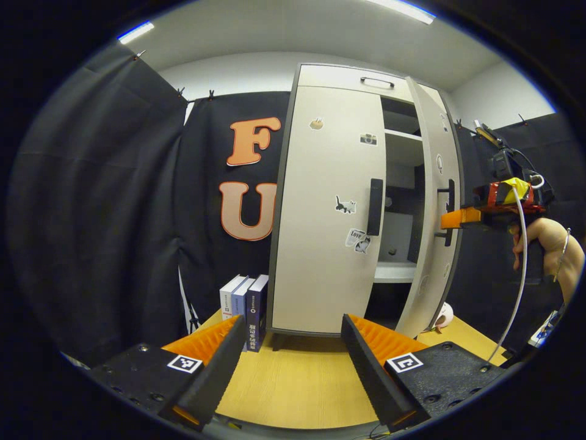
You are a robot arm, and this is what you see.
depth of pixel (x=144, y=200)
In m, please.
Depth: 0.767 meters.

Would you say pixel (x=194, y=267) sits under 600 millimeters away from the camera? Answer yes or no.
no

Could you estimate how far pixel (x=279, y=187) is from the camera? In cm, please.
47.7 centimeters.

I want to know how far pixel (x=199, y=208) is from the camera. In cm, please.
Estimated at 95.9 centimeters.

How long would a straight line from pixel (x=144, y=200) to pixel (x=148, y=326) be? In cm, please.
My estimate is 78.4 centimeters.

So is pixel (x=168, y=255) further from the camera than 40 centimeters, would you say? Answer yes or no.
yes

